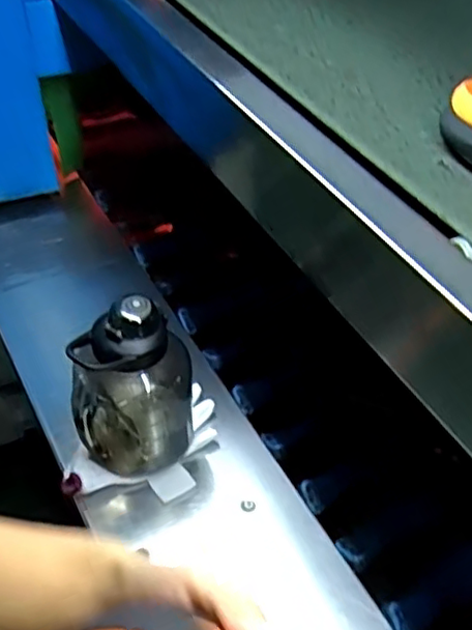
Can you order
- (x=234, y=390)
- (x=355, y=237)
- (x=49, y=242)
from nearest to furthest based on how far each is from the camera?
(x=355, y=237) < (x=234, y=390) < (x=49, y=242)

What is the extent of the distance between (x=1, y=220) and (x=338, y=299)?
62.2 cm

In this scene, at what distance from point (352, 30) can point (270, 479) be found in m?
0.502

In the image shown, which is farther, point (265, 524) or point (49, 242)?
point (49, 242)

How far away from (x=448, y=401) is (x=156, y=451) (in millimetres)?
360

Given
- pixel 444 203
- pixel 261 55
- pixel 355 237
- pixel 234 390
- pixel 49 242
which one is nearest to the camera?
pixel 444 203

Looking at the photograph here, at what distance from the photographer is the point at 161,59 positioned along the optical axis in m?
0.675

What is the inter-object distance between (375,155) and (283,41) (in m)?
0.194

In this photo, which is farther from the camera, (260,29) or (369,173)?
(260,29)

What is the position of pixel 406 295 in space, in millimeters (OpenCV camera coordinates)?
(202, -20, 745)

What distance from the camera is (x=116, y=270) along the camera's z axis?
42.15 inches

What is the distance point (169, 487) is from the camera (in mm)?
751

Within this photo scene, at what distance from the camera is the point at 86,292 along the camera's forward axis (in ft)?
3.473

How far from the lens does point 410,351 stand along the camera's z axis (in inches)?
30.31

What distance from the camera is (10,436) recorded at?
1.440 metres

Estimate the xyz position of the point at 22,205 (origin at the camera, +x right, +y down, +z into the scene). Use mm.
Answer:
(-351, -173, 1131)

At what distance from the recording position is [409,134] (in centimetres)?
54.8

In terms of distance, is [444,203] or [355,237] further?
[355,237]

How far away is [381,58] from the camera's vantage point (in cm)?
65.4

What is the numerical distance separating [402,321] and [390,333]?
21 mm

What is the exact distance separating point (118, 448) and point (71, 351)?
0.185m

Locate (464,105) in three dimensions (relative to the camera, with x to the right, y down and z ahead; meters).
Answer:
(0.176, -0.158, 0.496)

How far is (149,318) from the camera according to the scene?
2.169ft
